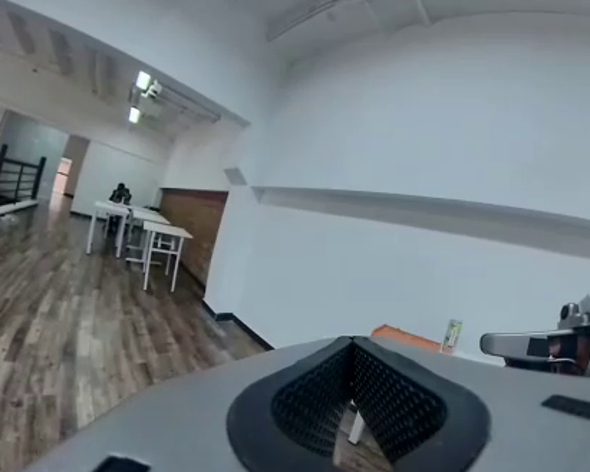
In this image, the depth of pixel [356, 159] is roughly 5ft.
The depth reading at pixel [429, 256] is 4ft.
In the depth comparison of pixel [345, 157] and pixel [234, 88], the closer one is pixel [345, 157].
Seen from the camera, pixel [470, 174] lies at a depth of 3ft.
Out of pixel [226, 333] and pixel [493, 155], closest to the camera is pixel [493, 155].
